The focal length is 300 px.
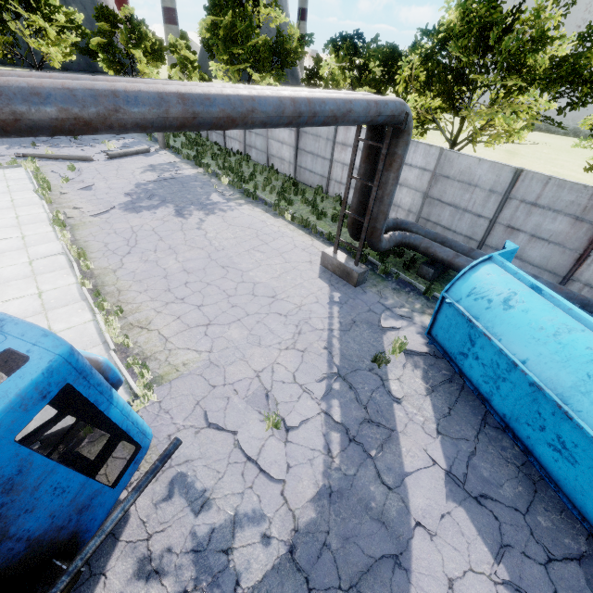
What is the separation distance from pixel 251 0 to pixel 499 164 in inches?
845

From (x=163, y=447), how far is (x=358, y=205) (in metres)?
8.50

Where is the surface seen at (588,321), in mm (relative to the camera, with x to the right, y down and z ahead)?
(4999, 420, 5070)

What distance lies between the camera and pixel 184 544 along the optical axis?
175 inches

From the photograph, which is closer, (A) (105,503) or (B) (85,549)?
(B) (85,549)

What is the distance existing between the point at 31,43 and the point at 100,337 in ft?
107

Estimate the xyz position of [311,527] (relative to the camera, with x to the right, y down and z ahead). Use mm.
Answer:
(244, 3682, 4723)

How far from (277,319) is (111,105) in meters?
5.96

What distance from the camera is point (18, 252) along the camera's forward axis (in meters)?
9.94

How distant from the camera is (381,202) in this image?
905 cm

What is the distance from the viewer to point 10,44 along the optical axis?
24672 millimetres

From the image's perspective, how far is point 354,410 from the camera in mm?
6363

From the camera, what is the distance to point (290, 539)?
4.59 metres

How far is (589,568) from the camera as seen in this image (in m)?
4.65

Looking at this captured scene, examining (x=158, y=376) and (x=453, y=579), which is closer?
(x=453, y=579)

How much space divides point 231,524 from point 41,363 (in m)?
3.74

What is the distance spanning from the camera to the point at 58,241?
417 inches

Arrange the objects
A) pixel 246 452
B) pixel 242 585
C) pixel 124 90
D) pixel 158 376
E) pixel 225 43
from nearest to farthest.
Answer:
pixel 124 90 < pixel 242 585 < pixel 246 452 < pixel 158 376 < pixel 225 43

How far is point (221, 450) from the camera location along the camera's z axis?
18.2 feet

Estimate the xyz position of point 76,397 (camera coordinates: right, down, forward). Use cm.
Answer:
(-396, 181, 534)

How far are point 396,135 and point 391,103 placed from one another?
1.13m

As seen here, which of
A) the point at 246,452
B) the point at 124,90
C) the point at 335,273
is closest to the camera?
the point at 124,90

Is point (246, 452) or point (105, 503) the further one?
point (246, 452)
